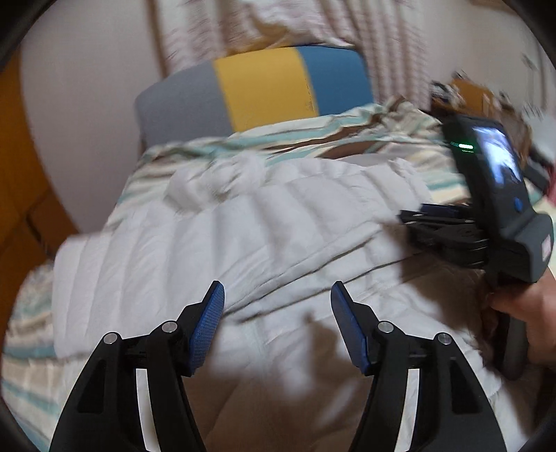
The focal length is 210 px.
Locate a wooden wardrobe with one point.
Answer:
(17, 174)

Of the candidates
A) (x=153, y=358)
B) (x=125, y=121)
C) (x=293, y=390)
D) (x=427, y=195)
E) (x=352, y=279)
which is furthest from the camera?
(x=125, y=121)

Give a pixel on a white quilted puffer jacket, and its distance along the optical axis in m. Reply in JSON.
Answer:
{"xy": [278, 226], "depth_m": 0.196}

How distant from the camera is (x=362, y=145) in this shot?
406mm

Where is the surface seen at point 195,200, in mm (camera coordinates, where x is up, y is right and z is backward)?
(44, -114, -276)

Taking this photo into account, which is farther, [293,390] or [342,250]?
[342,250]

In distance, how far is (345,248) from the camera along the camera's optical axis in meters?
0.17

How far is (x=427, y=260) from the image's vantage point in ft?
0.52

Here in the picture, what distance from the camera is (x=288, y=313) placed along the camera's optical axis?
15.0 centimetres

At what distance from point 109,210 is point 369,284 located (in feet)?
5.11

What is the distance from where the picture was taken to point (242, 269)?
0.537 ft

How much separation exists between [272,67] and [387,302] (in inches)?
37.62

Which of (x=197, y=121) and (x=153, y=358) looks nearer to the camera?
(x=153, y=358)

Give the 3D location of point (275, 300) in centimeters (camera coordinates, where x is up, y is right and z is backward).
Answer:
(-5.2, -0.3, -15.9)

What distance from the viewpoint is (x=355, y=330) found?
76 mm

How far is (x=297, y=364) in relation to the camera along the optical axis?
11.6 cm

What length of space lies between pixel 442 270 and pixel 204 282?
203 mm

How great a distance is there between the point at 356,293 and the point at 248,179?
20.8cm

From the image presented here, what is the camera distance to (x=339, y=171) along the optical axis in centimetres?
30.1
